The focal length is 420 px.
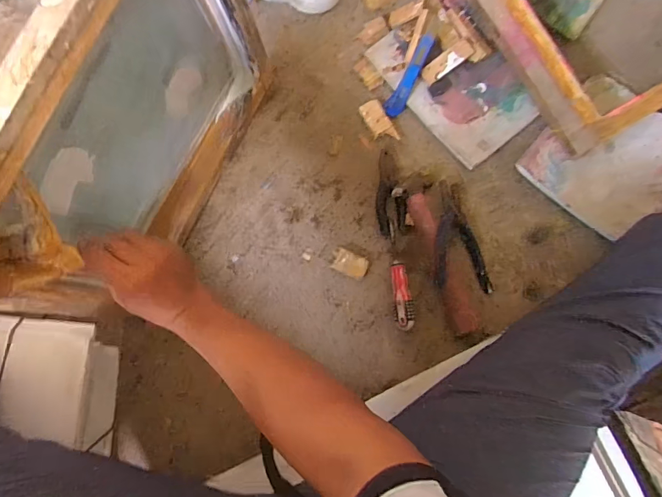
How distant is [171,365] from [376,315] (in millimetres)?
334

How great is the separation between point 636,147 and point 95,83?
81.5 cm

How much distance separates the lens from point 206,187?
66.9 centimetres

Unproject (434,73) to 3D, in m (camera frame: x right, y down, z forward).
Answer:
(0.167, -0.286, 0.708)

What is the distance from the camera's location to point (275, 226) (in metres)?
0.690

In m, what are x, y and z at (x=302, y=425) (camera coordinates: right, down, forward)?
(-0.027, 0.161, 0.382)

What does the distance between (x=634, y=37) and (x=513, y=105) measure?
297 millimetres

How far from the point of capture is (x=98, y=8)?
1.180ft

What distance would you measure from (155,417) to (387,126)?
1.960 feet

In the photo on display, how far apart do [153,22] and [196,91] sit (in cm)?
12.9

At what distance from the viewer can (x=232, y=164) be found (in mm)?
687

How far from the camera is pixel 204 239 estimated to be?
667mm

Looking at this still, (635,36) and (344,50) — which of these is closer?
(344,50)

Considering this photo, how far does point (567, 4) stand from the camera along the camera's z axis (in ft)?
2.433

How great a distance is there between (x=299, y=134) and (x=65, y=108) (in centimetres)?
37.4

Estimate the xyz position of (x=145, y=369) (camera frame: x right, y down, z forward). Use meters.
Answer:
(-0.293, 0.191, 0.646)

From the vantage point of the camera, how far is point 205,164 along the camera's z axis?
66.0 centimetres

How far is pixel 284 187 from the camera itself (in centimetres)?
69.7

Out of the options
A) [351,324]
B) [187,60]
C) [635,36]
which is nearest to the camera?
[187,60]

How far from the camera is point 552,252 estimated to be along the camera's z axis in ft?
2.362

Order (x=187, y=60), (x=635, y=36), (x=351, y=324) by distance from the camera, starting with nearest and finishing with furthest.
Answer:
(x=187, y=60)
(x=351, y=324)
(x=635, y=36)

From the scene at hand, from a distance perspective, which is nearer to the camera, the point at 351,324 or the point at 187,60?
the point at 187,60

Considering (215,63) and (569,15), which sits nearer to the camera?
(215,63)
